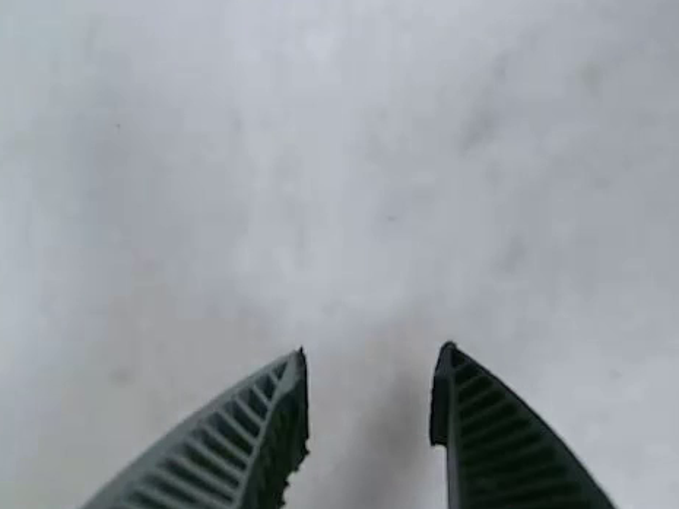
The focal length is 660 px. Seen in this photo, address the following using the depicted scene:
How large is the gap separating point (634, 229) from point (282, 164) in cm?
7.9

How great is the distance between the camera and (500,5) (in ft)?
0.491

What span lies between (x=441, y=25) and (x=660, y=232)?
6.7 cm

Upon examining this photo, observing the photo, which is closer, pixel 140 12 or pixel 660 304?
pixel 660 304

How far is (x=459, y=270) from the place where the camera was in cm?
14.1

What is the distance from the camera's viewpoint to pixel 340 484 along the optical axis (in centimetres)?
14.0

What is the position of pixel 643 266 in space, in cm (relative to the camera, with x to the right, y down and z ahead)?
(6.0, 0.2, 13.1)

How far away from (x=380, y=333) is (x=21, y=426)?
0.093m

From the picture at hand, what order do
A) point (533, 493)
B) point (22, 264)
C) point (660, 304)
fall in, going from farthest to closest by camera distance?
1. point (22, 264)
2. point (660, 304)
3. point (533, 493)

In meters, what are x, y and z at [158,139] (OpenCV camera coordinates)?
(-0.046, -0.029, 0.168)

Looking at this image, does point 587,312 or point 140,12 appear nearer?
point 587,312

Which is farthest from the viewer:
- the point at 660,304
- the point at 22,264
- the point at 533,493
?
the point at 22,264

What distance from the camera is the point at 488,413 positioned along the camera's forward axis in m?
0.106

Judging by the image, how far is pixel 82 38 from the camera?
7.07 inches

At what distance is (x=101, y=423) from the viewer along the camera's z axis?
15.8 cm

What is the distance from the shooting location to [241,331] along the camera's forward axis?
15.2 centimetres

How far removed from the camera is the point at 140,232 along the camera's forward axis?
16.4 centimetres

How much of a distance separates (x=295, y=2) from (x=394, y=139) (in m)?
0.045

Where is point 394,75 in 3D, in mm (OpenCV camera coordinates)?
(13, -42, 153)

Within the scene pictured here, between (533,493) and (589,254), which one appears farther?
(589,254)

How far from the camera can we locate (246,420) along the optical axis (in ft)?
0.368
